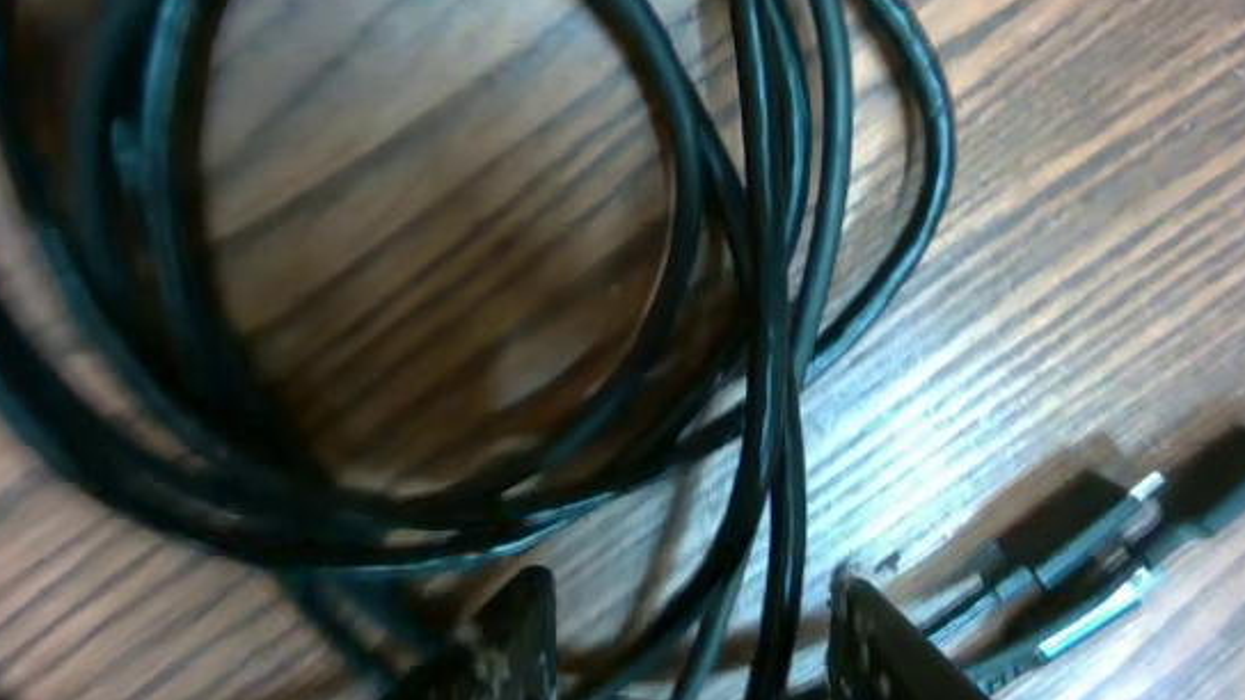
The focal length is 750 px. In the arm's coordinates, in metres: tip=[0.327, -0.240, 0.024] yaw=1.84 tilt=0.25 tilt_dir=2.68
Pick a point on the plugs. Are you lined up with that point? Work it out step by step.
Plugs: pixel (1081, 527)
Going straight down, the gripper lands at: (668, 498)
Gap right in the image ≈ 0.078 m
Gap up in the image ≈ -0.011 m
Image right, in the arm's axes = (cos(yaw), sin(yaw)) = (cos(1.84), sin(1.84)) = (-0.266, 0.964)
Image up, in the arm's axes = (-sin(yaw), cos(yaw)) = (-0.964, -0.266)
Move = gap right · image right + gap up · image up = 0.078 · (-0.266, 0.964) + (-0.011) · (-0.964, -0.266) = (-0.010, 0.078) m
Target = tip + move = (0.327, -0.240) + (-0.010, 0.078) = (0.317, -0.162) m
Length of the move = √((-0.010)² + 0.078²) = 0.079 m
Lined up (within 0.02 m)? 0.079 ≥ 0.02, so no
